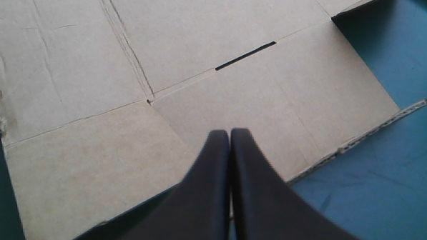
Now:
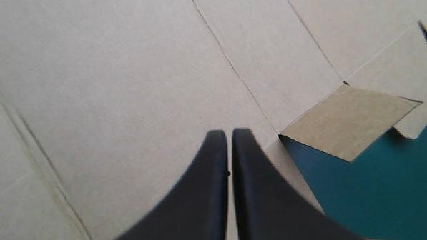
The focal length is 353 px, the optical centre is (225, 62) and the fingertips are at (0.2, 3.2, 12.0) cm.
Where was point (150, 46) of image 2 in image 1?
out of view
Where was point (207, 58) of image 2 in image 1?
out of view
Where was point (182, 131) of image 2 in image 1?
[232, 7]
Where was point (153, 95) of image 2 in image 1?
out of view
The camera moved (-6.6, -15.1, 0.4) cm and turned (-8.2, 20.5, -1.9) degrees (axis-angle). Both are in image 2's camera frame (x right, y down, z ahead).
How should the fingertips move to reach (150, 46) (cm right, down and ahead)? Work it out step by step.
In image 1: out of view, so can't triangulate
Depth by eye ≈ 29.5 cm
Right of the camera = (x − centre x) × depth / focal length = (150 − 225) × 29.5 / 353 = -6.3 cm
Down from the camera = (y − centre y) × depth / focal length = (46 − 62) × 29.5 / 353 = -1.3 cm
Offset = (right, down, depth) − fingertips = (-6.3, -1.3, 29.5) − (0.2, 3.2, 12.0) = (-6.5, -4.5, 17.5) cm
If I closed now, would that point be between the fingertips? no
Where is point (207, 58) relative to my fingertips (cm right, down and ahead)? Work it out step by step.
In image 1: out of view, so can't triangulate
Depth by eye ≈ 31.3 cm
Right of the camera = (x − centre x) × depth / focal length = (207 − 225) × 31.3 / 353 = -1.6 cm
Down from the camera = (y − centre y) × depth / focal length = (58 − 62) × 31.3 / 353 = -0.4 cm
Offset = (right, down, depth) − fingertips = (-1.6, -0.4, 31.3) − (0.2, 3.2, 12.0) = (-1.8, -3.6, 19.3) cm
If I closed now, would that point be between the fingertips? no
